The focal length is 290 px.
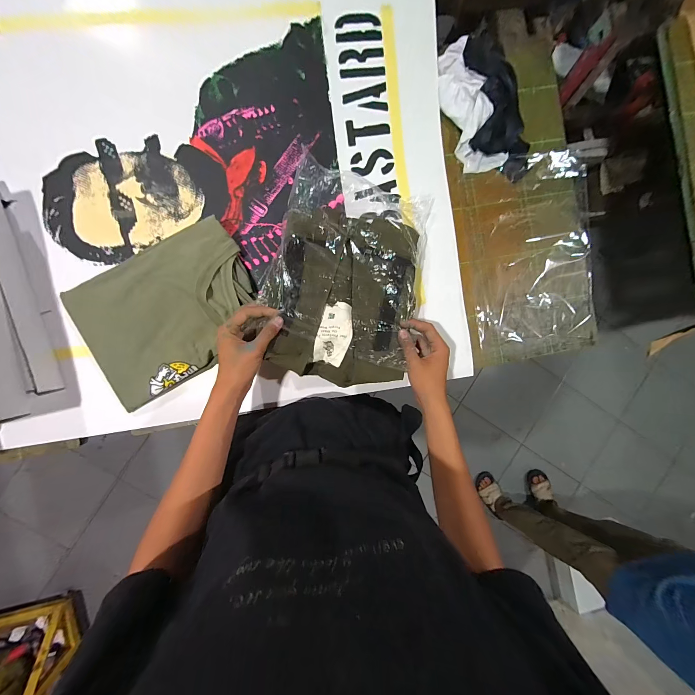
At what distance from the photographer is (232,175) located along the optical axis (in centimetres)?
50.9

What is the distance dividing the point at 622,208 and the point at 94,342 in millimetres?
2075

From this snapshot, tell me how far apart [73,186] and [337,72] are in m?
0.485

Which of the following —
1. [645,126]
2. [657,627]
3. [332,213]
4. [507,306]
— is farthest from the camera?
[645,126]

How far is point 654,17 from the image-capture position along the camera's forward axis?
2.132 feet

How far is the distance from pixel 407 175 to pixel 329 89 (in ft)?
0.636

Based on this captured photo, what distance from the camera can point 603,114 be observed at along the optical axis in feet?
3.540

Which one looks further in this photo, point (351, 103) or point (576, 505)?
point (576, 505)

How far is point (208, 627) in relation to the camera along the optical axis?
13.08 inches

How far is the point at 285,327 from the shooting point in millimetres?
440

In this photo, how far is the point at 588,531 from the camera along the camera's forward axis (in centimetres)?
117.0

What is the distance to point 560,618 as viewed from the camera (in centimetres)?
135.4

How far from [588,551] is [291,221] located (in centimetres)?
128.5

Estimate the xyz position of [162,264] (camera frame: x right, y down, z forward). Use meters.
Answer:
(-0.303, -0.135, 0.479)

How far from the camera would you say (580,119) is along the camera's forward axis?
1079mm

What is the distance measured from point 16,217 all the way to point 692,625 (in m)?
1.682

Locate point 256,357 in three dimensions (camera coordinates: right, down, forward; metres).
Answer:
(-0.130, 0.014, 0.417)

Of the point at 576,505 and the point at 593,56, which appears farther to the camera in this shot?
the point at 576,505

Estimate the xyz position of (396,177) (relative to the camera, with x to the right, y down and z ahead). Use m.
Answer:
(0.089, -0.312, 0.534)

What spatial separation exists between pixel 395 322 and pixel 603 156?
1322 millimetres

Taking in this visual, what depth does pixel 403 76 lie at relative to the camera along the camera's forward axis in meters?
0.521

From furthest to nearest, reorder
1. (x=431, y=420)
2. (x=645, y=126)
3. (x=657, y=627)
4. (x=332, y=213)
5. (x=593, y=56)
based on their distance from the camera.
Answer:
(x=645, y=126) → (x=657, y=627) → (x=593, y=56) → (x=332, y=213) → (x=431, y=420)

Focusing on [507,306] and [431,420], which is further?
[507,306]
